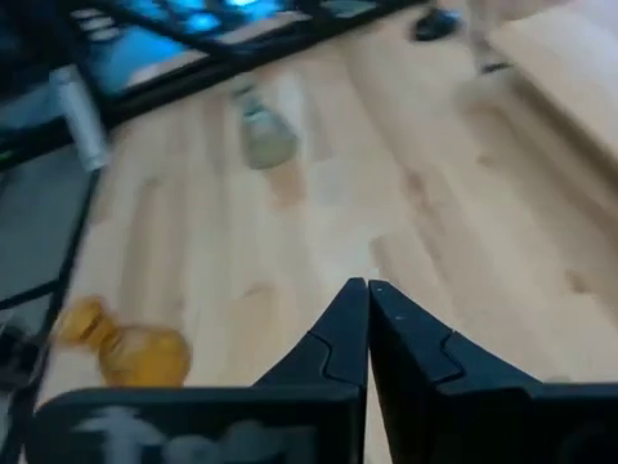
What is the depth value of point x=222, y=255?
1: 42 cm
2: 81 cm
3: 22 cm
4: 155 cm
1
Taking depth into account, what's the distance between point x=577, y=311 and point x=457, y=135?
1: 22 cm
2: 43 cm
1
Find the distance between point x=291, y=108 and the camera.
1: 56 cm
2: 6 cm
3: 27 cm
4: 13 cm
1
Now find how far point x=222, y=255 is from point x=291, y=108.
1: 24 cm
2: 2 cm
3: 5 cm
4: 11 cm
1
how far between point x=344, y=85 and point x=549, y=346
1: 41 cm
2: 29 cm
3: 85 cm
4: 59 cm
1
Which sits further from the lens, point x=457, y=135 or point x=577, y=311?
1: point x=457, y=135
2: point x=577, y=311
1
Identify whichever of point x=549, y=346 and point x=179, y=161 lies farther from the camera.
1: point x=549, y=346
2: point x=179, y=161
2
